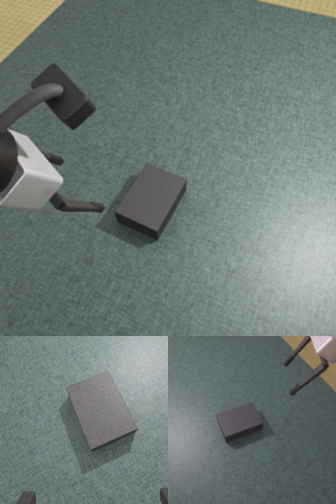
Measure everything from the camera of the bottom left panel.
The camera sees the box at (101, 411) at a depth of 32.0 cm.
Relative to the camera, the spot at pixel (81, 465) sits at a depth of 34.1 cm.
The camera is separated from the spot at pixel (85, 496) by 32.9 cm.
